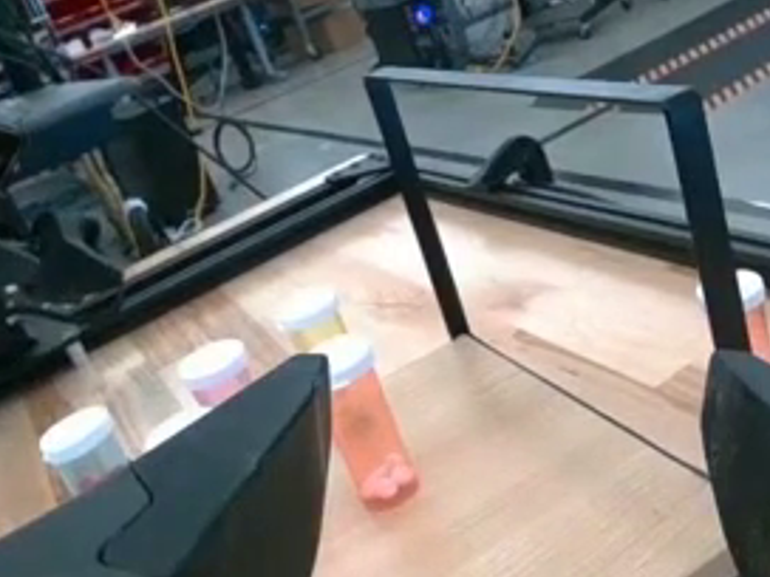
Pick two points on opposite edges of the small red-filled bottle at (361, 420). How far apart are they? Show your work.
Real size ≈ 7.1 cm
Opposite edges: (332, 339), (392, 507)
Size in pixels = √((392 - 332)² + (507 - 339)²) = 178 px
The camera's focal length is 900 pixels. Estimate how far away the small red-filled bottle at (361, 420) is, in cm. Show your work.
Depth = focal length × real size / size in pixels = 900 × 7.1 / 178 = 35.9 cm
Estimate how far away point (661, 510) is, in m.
0.304
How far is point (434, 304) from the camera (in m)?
0.600
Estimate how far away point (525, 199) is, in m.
0.675
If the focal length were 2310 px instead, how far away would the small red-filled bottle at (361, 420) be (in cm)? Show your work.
Depth = focal length × real size / size in pixels = 2310 × 7.1 / 178 = 92.1 cm
